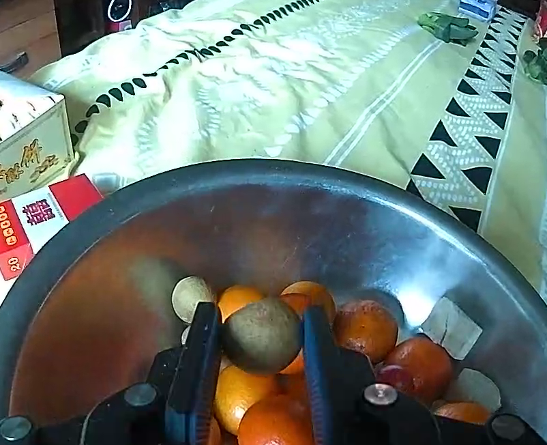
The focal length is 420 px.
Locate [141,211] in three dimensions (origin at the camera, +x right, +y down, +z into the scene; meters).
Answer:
(-0.066, -0.005, 0.202)

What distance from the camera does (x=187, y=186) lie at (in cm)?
22.0

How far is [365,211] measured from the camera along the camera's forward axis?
0.839ft

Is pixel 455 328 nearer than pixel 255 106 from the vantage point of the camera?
Yes

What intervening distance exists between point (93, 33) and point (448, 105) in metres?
1.081

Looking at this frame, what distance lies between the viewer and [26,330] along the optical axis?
14.2 centimetres

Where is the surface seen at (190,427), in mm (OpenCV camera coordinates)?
(-16, 39, 73)

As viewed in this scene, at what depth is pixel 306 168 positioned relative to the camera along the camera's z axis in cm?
25.1

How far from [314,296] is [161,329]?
0.290 ft

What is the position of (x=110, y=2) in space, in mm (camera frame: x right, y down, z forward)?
(-476, -639, 1036)

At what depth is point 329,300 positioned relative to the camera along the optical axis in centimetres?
24.4

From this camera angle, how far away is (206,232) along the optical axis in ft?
0.759

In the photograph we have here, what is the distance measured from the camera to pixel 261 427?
0.514 ft

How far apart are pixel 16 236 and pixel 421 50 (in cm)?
61.1

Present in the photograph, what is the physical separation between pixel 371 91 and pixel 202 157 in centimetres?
24.7

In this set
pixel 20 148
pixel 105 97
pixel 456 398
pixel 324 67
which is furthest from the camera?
pixel 324 67

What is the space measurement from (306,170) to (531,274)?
0.220m

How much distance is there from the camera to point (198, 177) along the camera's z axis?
0.225 m

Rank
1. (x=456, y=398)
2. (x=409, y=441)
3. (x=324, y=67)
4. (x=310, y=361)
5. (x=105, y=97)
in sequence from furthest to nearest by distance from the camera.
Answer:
(x=324, y=67) → (x=105, y=97) → (x=456, y=398) → (x=310, y=361) → (x=409, y=441)

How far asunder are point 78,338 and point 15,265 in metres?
0.097

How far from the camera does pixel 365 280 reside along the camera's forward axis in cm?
26.7

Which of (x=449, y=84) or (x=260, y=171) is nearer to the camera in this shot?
(x=260, y=171)

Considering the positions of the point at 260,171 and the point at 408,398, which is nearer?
the point at 408,398
